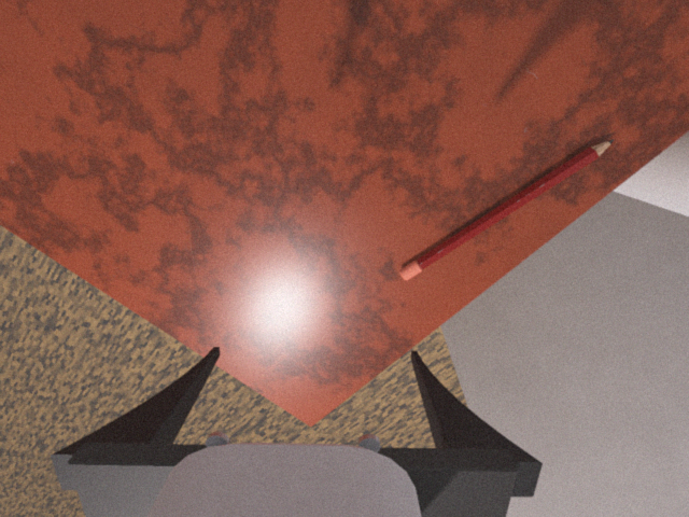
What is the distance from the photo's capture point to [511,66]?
0.187m

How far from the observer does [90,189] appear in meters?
0.232

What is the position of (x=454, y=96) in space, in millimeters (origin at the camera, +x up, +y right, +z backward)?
(95, 65, -195)

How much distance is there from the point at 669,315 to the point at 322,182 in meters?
0.545

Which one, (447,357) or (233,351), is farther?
(447,357)

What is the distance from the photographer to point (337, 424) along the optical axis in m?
1.656

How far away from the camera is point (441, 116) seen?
0.655ft

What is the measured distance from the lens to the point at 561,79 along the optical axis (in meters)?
0.188

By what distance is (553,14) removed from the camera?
176mm

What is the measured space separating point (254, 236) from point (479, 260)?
162 millimetres

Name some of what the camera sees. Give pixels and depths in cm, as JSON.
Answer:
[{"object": "pencil", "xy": [506, 209], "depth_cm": 21.2}]

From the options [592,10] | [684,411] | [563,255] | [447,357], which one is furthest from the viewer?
[447,357]

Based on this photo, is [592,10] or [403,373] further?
[403,373]

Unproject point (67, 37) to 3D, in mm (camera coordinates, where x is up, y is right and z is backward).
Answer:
(130, -162, -194)

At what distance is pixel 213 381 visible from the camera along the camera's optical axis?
158.5cm

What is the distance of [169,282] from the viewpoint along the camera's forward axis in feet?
0.853

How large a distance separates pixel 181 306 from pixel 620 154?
0.325m

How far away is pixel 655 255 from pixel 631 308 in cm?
10.4
